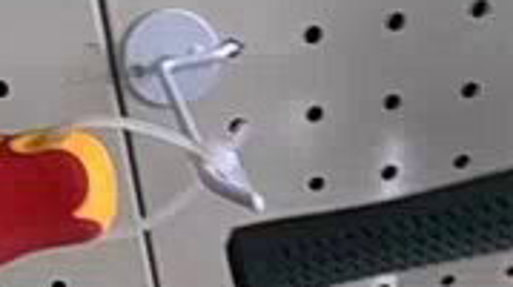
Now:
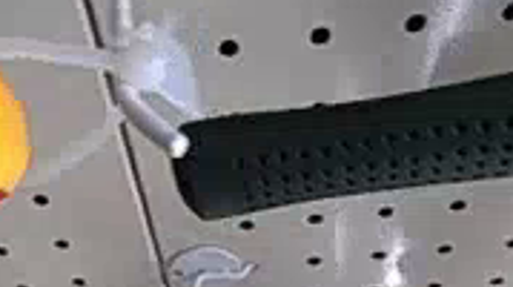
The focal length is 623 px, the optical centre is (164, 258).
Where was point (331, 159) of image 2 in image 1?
[355, 243]
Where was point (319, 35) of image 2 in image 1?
[315, 183]
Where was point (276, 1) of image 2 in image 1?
[281, 158]
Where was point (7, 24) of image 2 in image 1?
hidden
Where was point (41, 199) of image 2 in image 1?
out of view
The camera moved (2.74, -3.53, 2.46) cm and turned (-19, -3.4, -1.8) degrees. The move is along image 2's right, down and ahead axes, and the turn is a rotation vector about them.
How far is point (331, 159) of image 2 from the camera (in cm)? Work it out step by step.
Same point in image 1: (355, 243)
Lens distortion: small
Without the rotation = (355, 243) rotated by (19, 3.4, 1.8) degrees = (414, 31)
Parallax in y = 31 - 159 = -128 px
Pixels from centre = 31 - 258 = -227 px
Depth = (focal length × move down - pixels from centre × move ahead) / parallax = (623 × (-3.53) - (-227) × 2.46) / (-128) = (-2199.19 - (-558.42)) / (-128) = -1640.77 / (-128) = 12.8 cm
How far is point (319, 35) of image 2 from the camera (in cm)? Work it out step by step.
Same point in image 1: (315, 183)
Lens distortion: small
Without the rotation = (315, 183) rotated by (19, 3.4, 1.8) degrees = (379, -41)
Parallax in y = -41 - 35 = -76 px
Pixels from centre = -41 - 258 = -299 px
Depth = (focal length × move down - pixels from centre × move ahead) / parallax = (623 × (-3.53) - (-299) × 2.46) / (-76) = (-2199.19 - (-735.54)) / (-76) = -1463.65 / (-76) = 19.3 cm
